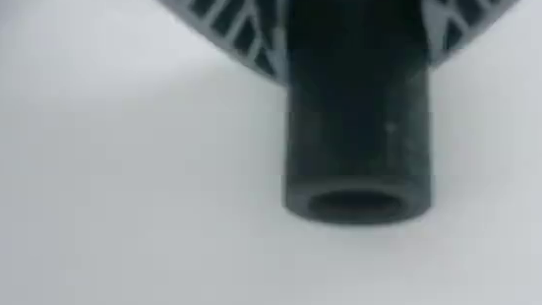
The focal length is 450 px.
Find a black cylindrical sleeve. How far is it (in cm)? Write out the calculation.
Position in the image: (357, 103)
Edges: (289, 78), (427, 78)
Size in the image = 427 - 289 = 138 px
Real size ≈ 2.7 cm
Depth = focal length × real size / size in the image = 450 × 2.7 / 138 = 8.8 cm
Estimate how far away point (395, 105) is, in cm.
8.2
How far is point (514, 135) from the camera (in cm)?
13.1
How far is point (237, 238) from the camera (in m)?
0.15
